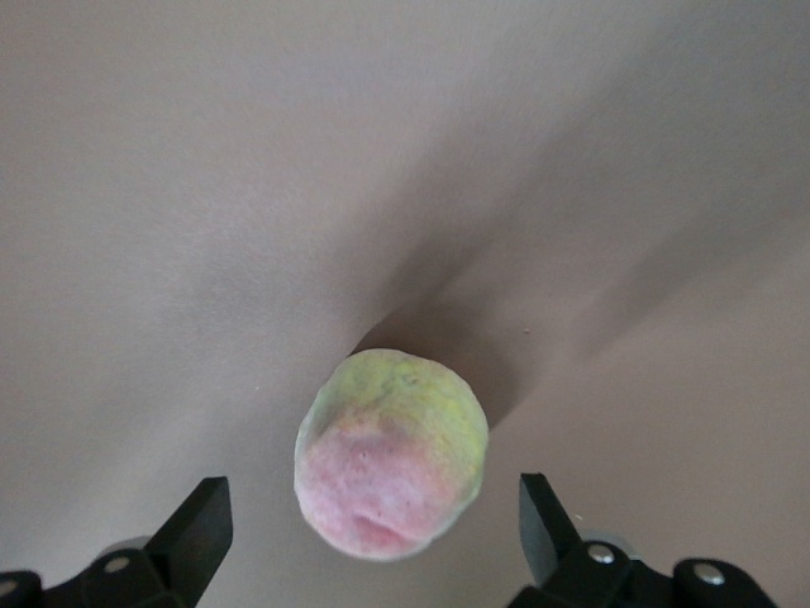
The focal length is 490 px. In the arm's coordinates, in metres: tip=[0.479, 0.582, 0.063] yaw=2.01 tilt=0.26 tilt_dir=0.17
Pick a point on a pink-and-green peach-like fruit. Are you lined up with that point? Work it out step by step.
Pink-and-green peach-like fruit: at (392, 433)
Going straight down, the gripper lands at: (375, 484)
Error right in the image ≈ 0.005 m
Error up in the image ≈ 0.018 m
Image right, in the arm's axes = (cos(yaw), sin(yaw)) = (cos(2.01), sin(2.01)) = (-0.425, 0.905)
Image up, in the arm's axes = (-sin(yaw), cos(yaw)) = (-0.905, -0.425)
Move = error right × image right + error up × image up = 0.005 × (-0.425, 0.905) + 0.018 × (-0.905, -0.425) = (-0.018, -0.003) m
Goal = tip + move = (0.479, 0.582) + (-0.018, -0.003) = (0.461, 0.579) m
Length of the move = √((-0.018)² + (-0.003)²) = 0.018 m
Lined up (within 0.02 m)? 0.018 < 0.02, so yes
